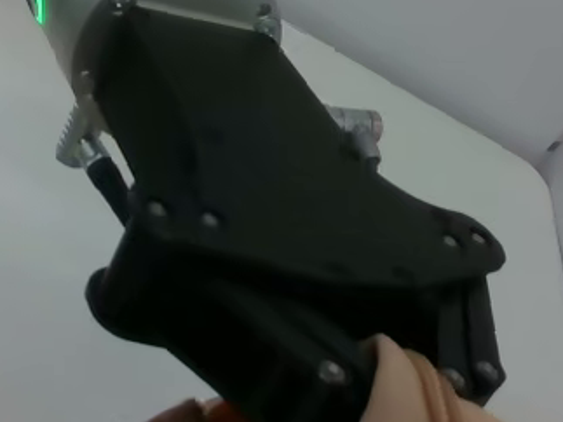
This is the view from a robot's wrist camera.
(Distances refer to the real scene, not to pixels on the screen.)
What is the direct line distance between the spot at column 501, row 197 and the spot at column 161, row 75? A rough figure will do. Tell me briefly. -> Looks like 21 inches.
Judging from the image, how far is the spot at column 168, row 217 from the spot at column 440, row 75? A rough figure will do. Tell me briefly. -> About 25 inches apart.
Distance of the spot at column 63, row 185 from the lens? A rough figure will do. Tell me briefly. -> Around 21 inches.
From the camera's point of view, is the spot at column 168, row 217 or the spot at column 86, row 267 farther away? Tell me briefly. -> The spot at column 86, row 267 is further away.
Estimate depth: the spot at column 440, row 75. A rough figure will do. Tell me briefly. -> It's 32 inches away.
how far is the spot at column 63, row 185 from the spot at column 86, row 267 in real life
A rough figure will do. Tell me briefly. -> That's roughly 2 inches.
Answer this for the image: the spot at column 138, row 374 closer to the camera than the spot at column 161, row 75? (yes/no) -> No.
